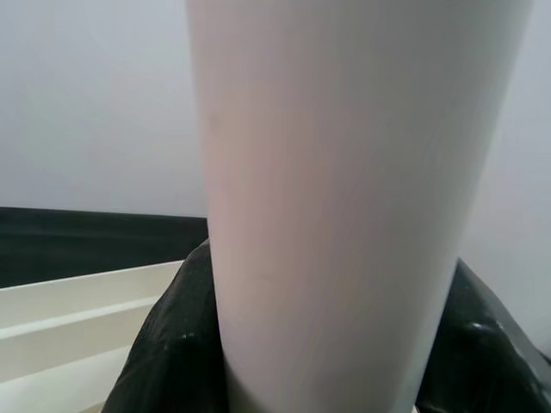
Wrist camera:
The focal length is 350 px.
From this vantage point, how far off is the surface at [275, 119], in inches? Answer in a sentence. In camera coordinates, the surface at [275, 119] has a depth of 2.1 in.
At what distance from the camera does the surface at [266, 133] appear, in inches? Answer in a sentence. The surface at [266, 133] lies at roughly 2.1 in from the camera.
What's the distance from my viewpoint to the surface at [189, 297], in inches? Answer in a sentence. In camera coordinates, the surface at [189, 297] has a depth of 2.4 in.
How far away from the viewer does the surface at [454, 168] sit, in inches? Answer in a sentence. The camera sees the surface at [454, 168] at a depth of 2.2 in.
Distance of the surface at [386, 132] from the lens, in inches? Answer in a sentence. Relative to the camera, the surface at [386, 132] sits at a depth of 2.1 in.
How far does the surface at [266, 133] sit from the surface at [189, 297], in inches? Answer in a sentence. The straight-line distance between the surface at [189, 297] and the surface at [266, 133] is 1.3 in.
